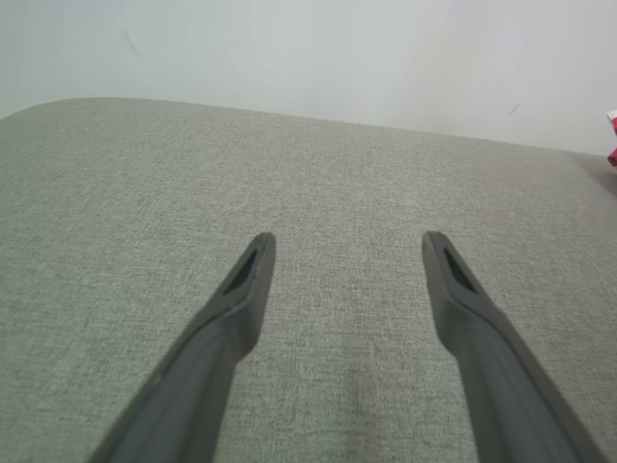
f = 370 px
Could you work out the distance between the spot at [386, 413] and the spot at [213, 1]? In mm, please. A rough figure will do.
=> 516 mm
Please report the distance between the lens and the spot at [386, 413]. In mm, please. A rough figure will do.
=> 139 mm
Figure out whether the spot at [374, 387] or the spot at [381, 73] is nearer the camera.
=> The spot at [374, 387]
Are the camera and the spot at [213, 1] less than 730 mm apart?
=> Yes
